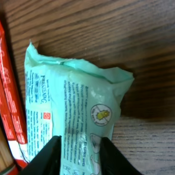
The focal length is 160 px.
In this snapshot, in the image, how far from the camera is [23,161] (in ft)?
0.522

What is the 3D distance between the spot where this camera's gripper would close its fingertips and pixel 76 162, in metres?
0.012

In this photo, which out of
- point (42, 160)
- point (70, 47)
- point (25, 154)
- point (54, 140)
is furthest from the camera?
point (25, 154)

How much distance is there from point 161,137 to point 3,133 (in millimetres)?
151

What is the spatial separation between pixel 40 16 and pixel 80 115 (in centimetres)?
8.3

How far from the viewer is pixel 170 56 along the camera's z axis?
0.094 meters

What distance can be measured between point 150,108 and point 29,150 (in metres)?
0.112

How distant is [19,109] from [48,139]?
0.045m

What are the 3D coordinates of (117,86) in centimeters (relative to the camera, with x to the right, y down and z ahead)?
(1.8, 0.0, 9.4)

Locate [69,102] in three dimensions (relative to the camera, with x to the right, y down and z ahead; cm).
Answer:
(-1.1, 0.9, 9.2)

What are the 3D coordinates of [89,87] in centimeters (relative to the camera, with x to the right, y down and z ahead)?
(0.1, 0.0, 8.8)

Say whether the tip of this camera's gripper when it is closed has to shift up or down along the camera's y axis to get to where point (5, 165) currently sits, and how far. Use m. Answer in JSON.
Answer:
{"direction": "down", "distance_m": 0.045}

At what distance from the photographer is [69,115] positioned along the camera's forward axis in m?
0.093

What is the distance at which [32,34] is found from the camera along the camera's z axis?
0.126 m

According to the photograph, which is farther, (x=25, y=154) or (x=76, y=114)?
(x=25, y=154)

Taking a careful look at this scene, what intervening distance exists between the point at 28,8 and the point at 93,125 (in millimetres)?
103

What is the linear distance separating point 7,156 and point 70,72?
12.8cm

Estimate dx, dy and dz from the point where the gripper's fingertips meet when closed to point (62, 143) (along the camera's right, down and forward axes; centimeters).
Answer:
(-1.1, 0.0, 0.1)

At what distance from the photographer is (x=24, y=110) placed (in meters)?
0.150

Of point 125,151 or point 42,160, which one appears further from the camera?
point 125,151

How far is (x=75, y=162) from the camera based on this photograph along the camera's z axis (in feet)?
0.314

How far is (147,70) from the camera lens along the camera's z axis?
10.1 cm

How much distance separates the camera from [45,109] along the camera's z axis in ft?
0.368

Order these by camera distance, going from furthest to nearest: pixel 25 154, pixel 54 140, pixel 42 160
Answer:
pixel 25 154 > pixel 54 140 > pixel 42 160

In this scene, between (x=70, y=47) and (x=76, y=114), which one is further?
(x=70, y=47)

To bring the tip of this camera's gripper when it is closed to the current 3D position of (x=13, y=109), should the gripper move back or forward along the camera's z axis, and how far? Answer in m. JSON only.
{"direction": "forward", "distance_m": 0.046}

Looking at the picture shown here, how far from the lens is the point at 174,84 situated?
9.7 cm
